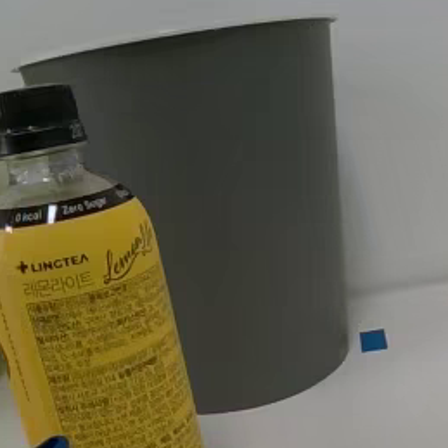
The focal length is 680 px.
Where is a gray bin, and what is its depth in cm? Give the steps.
Pixel: (234, 160)
Opposite edges: (174, 36), (222, 410)
Size in pixels = √((222 − 174)² + (410 − 36)²) = 377 px
Real size ≈ 22.6 cm
Distance from the camera = focal length × real size / size in pixels = 680 × 22.6 / 377 = 40.8 cm
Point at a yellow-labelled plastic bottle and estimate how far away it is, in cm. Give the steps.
Pixel: (75, 291)
Opposite edges: (11, 376), (176, 332)
Size in pixels = √((176 − 11)² + (376 − 332)²) = 171 px
Real size ≈ 5.9 cm
Distance from the camera = focal length × real size / size in pixels = 680 × 5.9 / 171 = 23.5 cm
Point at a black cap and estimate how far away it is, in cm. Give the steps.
Pixel: (30, 118)
Opposite edges: (28, 86), (40, 149)
Size in pixels = √((40 − 28)² + (149 − 86)²) = 64 px
Real size ≈ 2.1 cm
Distance from the camera = focal length × real size / size in pixels = 680 × 2.1 / 64 = 22.3 cm
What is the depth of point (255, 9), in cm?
53.2
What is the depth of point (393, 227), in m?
0.593
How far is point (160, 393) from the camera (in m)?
0.248
